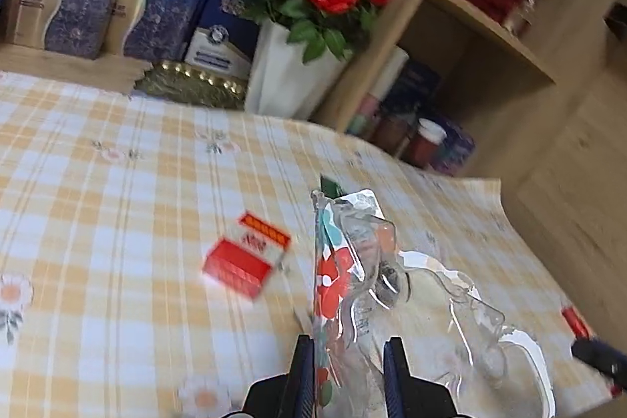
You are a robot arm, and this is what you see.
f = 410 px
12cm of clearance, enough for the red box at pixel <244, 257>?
Yes
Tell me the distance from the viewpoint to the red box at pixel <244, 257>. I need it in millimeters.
365
